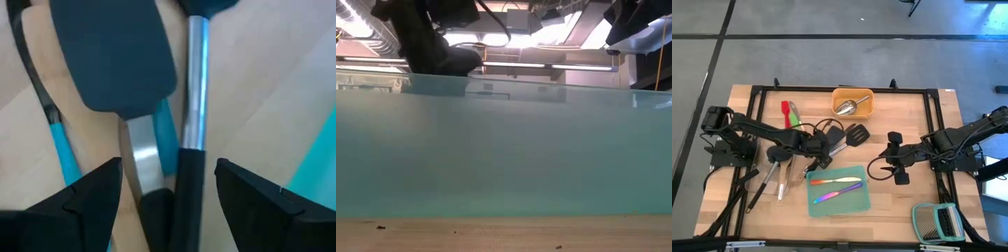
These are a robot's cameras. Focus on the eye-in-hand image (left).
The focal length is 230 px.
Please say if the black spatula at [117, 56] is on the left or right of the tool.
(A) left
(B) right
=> (A)
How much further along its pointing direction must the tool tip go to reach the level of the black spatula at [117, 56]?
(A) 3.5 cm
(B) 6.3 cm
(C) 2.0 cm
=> (B)
